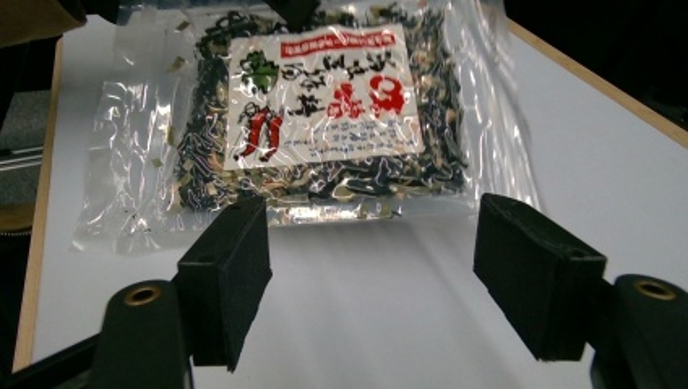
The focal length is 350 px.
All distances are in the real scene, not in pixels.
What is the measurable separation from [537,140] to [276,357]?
0.916ft

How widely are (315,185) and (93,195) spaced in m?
0.147

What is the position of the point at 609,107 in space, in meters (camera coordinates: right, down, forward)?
(0.274, -0.091, 0.359)

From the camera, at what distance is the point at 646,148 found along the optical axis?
0.318m

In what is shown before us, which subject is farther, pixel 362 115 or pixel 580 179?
pixel 580 179

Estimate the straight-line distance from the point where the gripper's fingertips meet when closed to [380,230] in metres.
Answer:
0.118

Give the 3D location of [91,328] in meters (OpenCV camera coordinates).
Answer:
(-0.125, 0.066, 0.174)

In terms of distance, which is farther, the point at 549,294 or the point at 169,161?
the point at 169,161

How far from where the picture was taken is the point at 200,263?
0.222ft

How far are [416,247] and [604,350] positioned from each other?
15.8 cm

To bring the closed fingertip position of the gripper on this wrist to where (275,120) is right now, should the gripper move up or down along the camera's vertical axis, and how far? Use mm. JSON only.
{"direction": "up", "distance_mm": 57}

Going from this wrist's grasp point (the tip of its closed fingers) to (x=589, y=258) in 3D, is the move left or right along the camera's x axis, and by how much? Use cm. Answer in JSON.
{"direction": "right", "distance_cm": 3.9}

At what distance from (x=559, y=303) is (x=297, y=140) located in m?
0.175

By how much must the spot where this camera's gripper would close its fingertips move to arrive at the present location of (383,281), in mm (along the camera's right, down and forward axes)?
(15, 42, 93)

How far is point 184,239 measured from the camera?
211 mm

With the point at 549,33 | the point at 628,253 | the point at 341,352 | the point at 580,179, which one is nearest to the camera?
the point at 341,352

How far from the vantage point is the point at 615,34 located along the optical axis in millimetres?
1238

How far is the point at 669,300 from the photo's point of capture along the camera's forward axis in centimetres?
6.2

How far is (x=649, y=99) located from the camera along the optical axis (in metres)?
1.758

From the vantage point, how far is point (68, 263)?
0.639 feet

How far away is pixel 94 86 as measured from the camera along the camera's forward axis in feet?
0.981

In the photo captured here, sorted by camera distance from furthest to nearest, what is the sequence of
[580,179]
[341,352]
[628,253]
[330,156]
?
[580,179] > [628,253] > [330,156] > [341,352]

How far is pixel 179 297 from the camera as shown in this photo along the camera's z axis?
2.70 inches

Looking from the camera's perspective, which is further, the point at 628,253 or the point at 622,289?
the point at 628,253

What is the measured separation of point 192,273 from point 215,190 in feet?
0.526

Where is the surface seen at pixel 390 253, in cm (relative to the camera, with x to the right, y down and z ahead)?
(2.9, 3.6, 21.8)

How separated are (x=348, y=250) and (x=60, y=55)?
333mm
